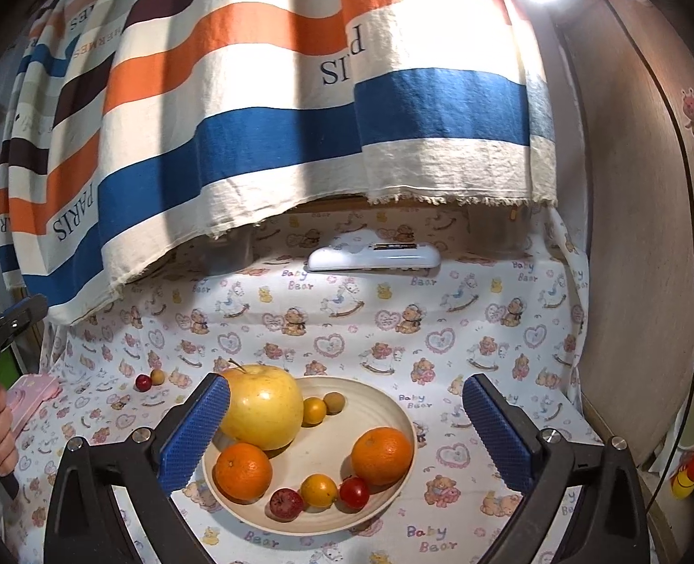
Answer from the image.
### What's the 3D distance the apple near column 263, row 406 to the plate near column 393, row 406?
Straight line: 12.9 centimeters.

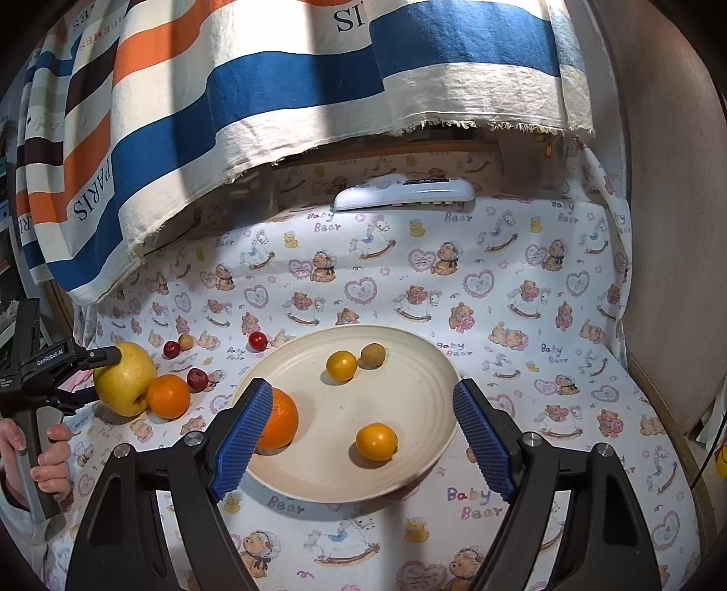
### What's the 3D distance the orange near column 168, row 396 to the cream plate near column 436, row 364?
Straight line: 26.8 centimeters.

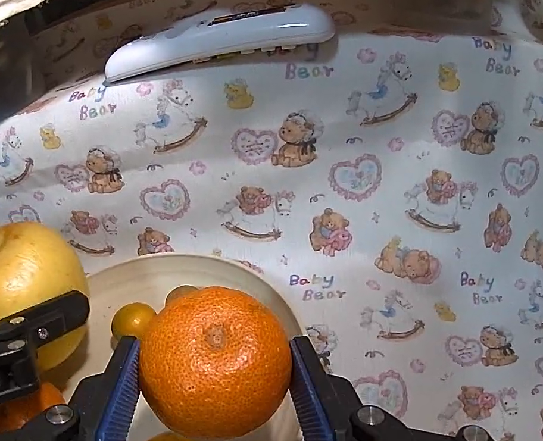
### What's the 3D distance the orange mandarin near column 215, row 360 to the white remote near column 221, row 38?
Straight line: 16.3 centimeters.

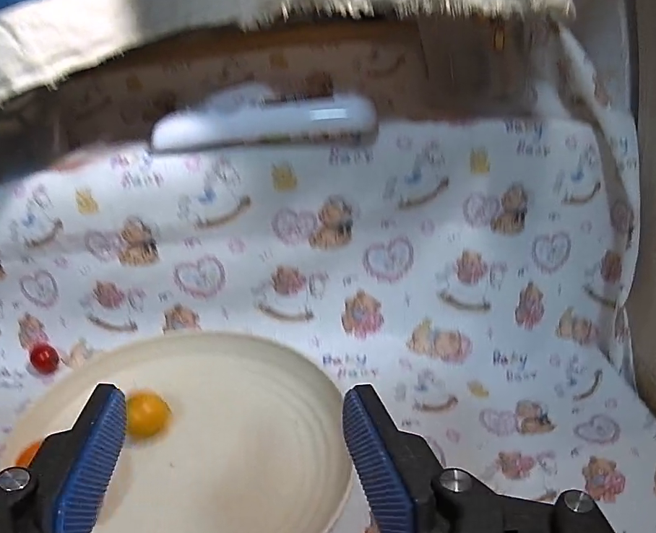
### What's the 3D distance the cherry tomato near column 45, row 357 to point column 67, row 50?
Straight line: 22.6 centimeters.

